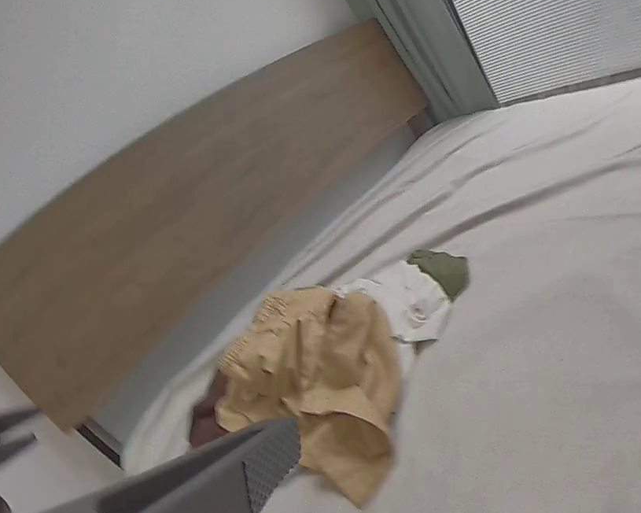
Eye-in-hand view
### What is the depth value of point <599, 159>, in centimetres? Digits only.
61.3

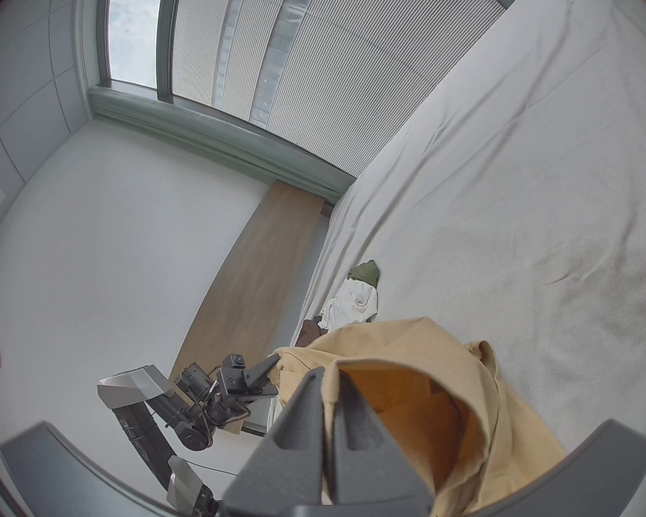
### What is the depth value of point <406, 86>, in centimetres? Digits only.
82.0

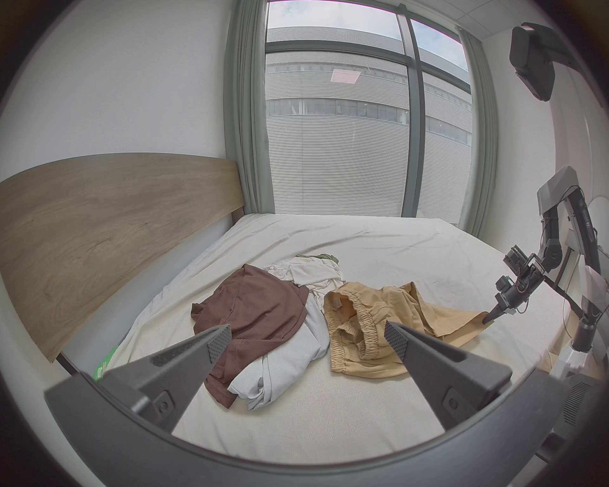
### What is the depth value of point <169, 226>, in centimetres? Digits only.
54.5

